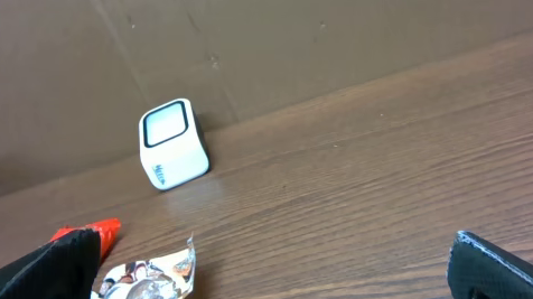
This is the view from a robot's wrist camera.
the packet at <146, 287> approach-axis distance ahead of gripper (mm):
162
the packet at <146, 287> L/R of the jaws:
left
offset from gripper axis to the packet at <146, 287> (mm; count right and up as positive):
(-115, -206)
